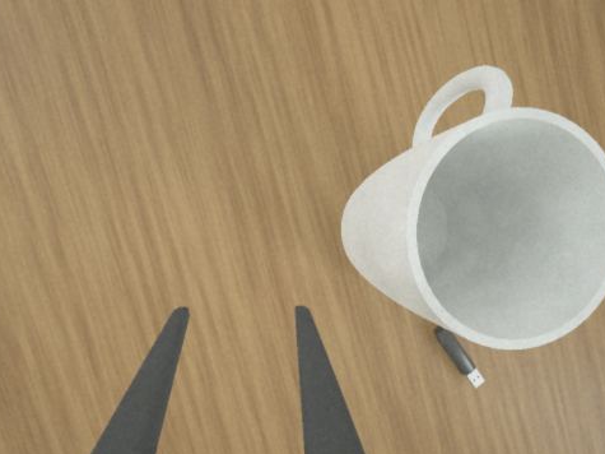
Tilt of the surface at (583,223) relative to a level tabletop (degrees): 90°
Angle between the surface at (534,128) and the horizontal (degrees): 90°
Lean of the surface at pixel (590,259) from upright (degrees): 0°
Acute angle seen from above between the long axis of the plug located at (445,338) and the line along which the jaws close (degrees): 54°
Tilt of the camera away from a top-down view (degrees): 12°
